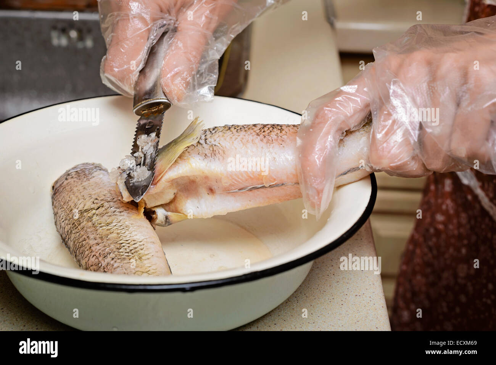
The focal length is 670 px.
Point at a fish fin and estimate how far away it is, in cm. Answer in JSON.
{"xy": [177, 148], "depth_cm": 54.6}
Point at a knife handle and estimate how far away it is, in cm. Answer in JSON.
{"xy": [151, 82], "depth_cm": 61.2}
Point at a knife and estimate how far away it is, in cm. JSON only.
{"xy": [147, 120], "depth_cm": 58.6}
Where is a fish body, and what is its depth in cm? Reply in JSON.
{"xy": [237, 169], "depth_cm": 55.7}
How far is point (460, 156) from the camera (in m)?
0.50
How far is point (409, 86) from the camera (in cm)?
50.4
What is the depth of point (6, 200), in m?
0.56
